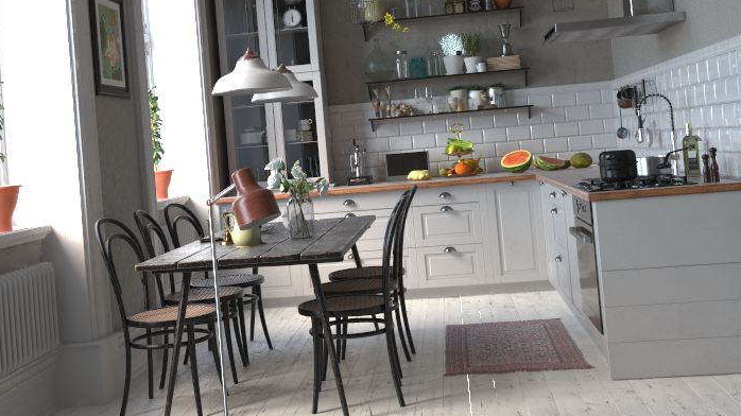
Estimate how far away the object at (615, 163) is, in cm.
451.7
